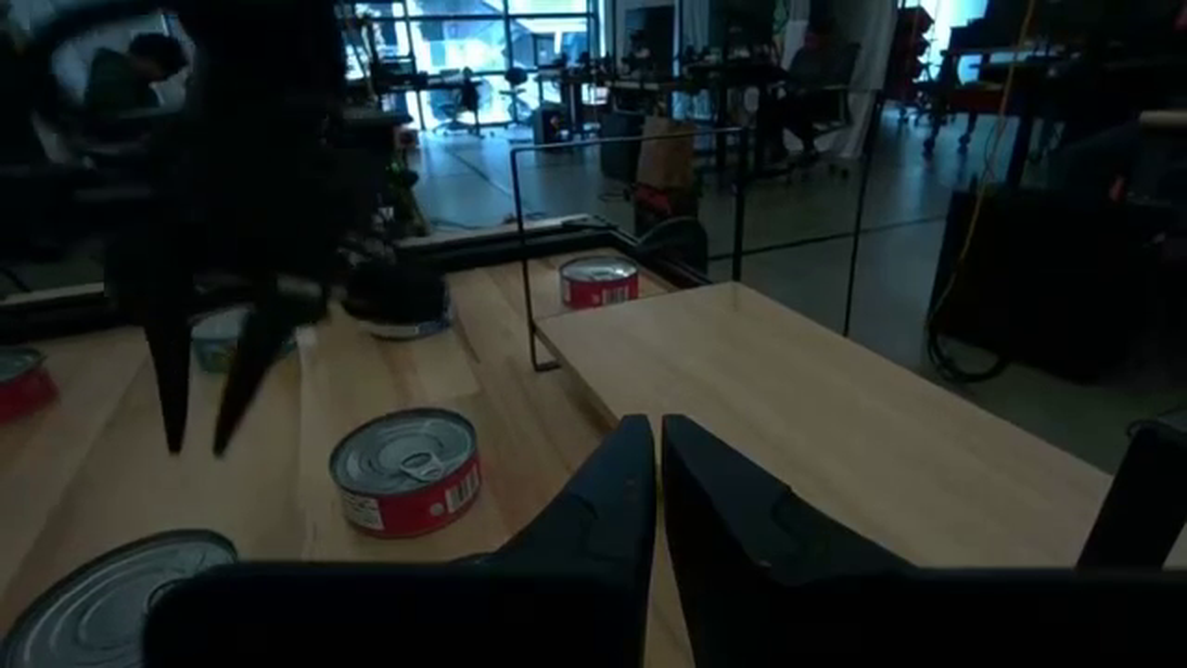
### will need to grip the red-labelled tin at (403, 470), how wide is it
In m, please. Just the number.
0.077

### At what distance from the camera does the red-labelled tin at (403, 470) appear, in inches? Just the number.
13.4

